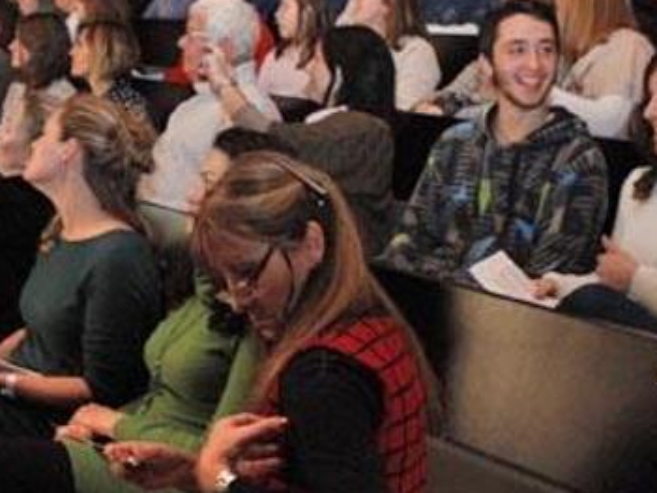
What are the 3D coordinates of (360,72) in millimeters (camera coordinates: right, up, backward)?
(71, 396, -3025)

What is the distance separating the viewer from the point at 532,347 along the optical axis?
1.79 metres

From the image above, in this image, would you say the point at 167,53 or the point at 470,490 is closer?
the point at 470,490

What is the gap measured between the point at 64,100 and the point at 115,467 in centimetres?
114

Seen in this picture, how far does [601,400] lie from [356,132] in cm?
121

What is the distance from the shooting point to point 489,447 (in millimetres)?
1822

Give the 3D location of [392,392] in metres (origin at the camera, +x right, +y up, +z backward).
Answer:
(0.06, -0.15, -1.38)

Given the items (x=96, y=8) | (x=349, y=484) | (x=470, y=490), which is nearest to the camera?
(x=349, y=484)

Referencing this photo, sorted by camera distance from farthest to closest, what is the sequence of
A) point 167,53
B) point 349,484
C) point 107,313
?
1. point 167,53
2. point 107,313
3. point 349,484

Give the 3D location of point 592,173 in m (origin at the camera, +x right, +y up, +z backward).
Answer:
(0.45, 0.13, -2.36)

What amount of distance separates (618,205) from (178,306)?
0.89 meters

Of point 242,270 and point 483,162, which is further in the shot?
point 483,162

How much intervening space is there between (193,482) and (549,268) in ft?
3.40

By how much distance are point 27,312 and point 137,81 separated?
1.69 m

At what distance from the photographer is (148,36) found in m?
5.31

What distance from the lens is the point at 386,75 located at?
9.98 ft

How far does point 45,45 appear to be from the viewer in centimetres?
331

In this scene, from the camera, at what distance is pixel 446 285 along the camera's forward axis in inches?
74.3

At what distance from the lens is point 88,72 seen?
324 cm

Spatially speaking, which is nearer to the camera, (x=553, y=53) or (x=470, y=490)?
(x=470, y=490)

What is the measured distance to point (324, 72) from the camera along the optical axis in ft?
11.9

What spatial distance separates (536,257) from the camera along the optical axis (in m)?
2.36

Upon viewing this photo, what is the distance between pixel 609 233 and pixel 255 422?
1.49 metres
